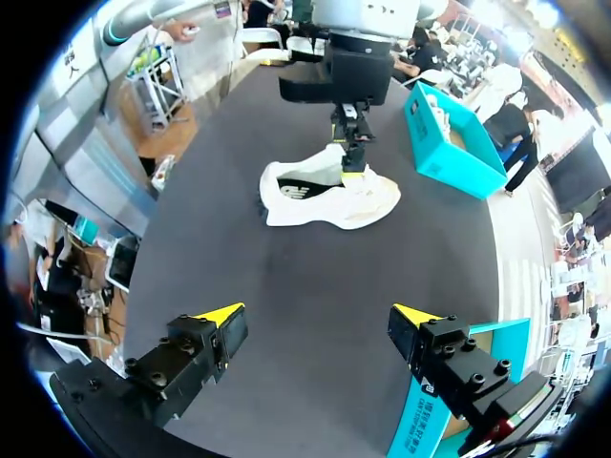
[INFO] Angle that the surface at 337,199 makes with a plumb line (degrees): 14
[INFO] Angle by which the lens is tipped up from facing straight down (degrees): 22
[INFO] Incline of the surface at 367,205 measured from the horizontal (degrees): 55
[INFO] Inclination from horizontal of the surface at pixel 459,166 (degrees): 89
